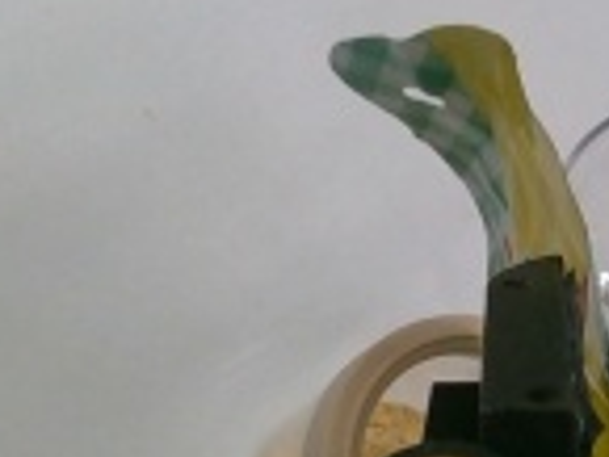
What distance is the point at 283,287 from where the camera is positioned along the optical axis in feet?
1.05

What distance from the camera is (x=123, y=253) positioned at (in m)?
0.31

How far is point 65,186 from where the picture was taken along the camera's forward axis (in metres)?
0.31

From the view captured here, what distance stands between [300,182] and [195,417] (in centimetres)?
9.3

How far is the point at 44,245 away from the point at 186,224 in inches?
1.71

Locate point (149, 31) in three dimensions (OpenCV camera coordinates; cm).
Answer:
(-5.1, -6.7, 34.5)

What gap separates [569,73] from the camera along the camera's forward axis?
0.39m

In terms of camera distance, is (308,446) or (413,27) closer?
(308,446)

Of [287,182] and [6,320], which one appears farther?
[287,182]

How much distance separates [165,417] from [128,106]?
10.7 cm

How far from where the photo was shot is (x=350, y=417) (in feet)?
0.69

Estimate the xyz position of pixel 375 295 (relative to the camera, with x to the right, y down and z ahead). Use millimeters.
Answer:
(26, 24, 327)

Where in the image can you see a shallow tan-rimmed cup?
(375, 429)

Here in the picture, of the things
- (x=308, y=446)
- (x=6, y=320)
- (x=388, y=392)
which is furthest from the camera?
(x=6, y=320)

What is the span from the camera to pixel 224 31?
35.3 centimetres

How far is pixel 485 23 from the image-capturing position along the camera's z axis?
39.0cm

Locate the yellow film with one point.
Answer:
(518, 153)

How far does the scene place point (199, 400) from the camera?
29.7 centimetres

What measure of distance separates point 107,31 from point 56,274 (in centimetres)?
9.0
